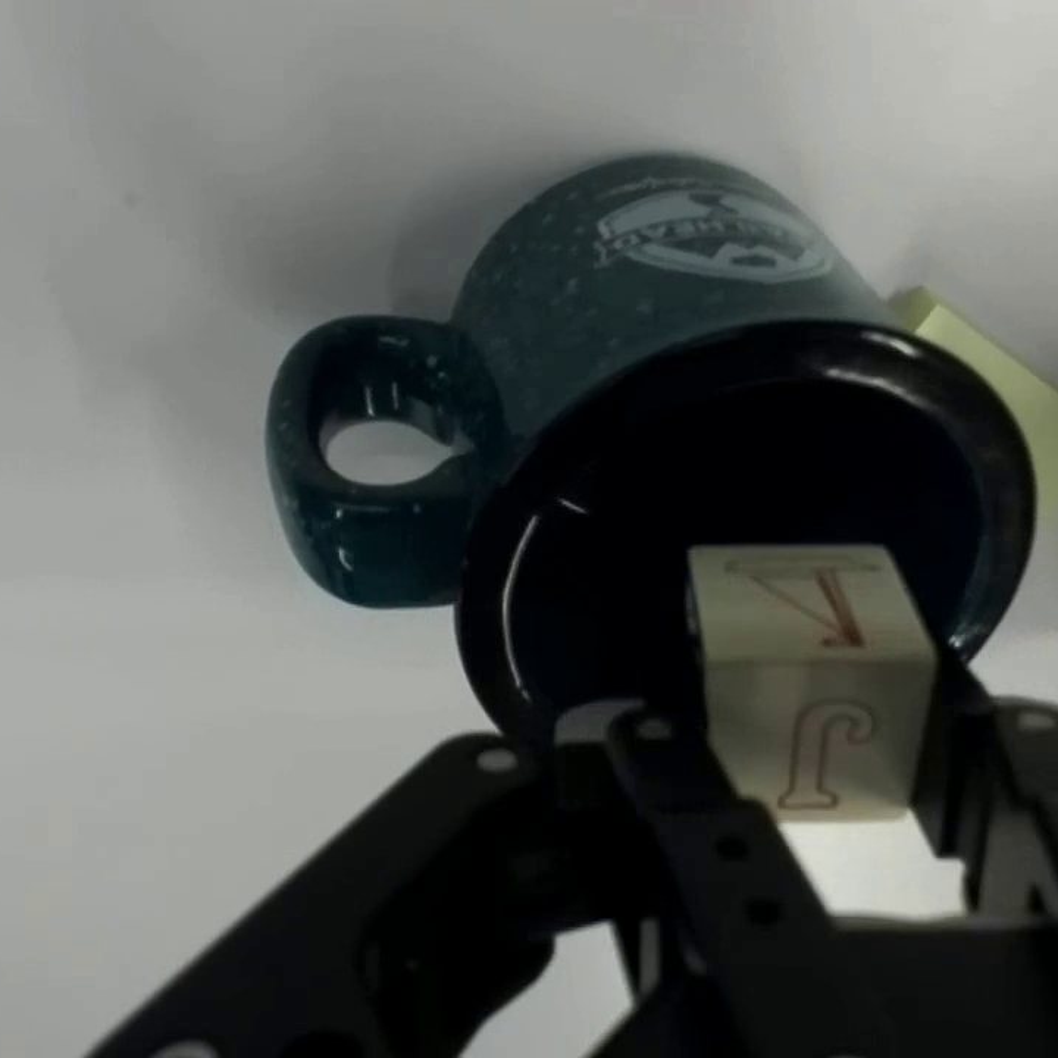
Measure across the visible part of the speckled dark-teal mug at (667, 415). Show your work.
Real span ≈ 12.1 cm
Edge pixels: (269, 455), (984, 384)
Span in pixels = √((984 − 269)² + (455 − 384)²) = 719 px
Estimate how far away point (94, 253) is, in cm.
22.3
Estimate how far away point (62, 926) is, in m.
0.359
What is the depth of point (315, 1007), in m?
0.085
